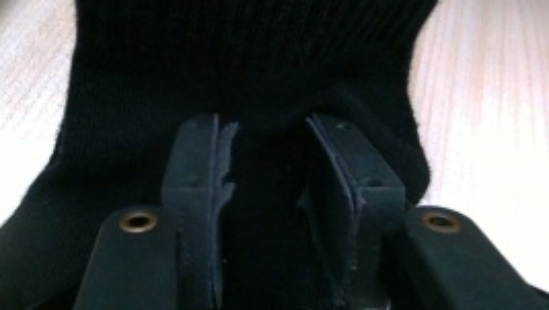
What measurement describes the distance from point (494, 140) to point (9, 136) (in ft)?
0.458

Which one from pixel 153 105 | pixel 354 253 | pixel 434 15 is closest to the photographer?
pixel 354 253

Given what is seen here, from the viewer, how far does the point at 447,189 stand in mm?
134

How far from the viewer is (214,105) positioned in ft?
0.329

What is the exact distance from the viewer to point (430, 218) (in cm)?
7.4

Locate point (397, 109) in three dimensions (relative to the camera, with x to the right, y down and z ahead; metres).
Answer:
(0.029, -0.011, 0.111)

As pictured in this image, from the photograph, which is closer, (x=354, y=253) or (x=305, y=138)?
(x=354, y=253)

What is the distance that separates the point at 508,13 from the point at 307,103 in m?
0.118

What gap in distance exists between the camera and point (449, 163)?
0.452 ft

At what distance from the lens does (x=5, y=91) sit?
0.106 metres

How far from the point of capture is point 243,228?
91 millimetres

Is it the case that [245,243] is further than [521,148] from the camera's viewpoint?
No

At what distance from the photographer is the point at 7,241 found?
76 millimetres

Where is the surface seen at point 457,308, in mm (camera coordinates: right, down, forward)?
(21, 18, 56)

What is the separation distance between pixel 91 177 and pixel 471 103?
12.1cm

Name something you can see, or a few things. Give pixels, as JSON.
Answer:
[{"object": "sock", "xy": [249, 1]}]

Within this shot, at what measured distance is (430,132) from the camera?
0.463 feet
